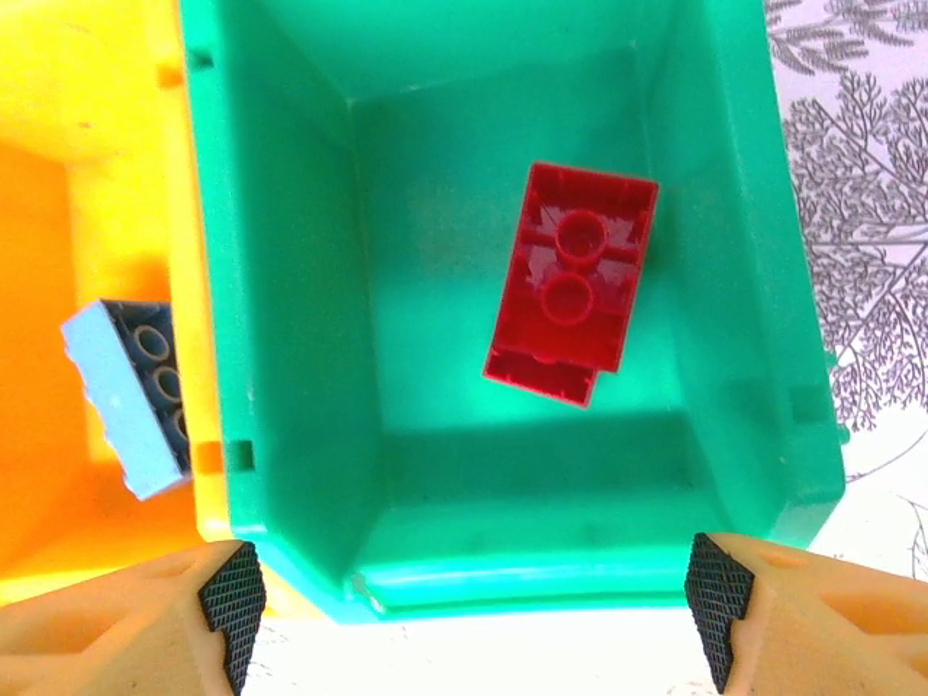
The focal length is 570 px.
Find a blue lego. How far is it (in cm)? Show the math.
Position in the image: (121, 341)
Opposite edges: (114, 301), (140, 499)
Apparent size = √((140 − 114)² + (499 − 301)²) = 200 px
Actual size ≈ 6.5 cm
Depth = focal length × actual size ÷ apparent size = 570 × 6.5 ÷ 200 = 18.5 cm
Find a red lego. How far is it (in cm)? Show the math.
Position in the image: (585, 224)
Opposite edges: (545, 394), (597, 172)
Apparent size = √((597 − 545)² + (394 − 172)²) = 228 px
Actual size ≈ 5.8 cm
Depth = focal length × actual size ÷ apparent size = 570 × 5.8 ÷ 228 = 14.5 cm
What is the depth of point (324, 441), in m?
0.151
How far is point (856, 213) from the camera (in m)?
0.171
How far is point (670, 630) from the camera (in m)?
0.179
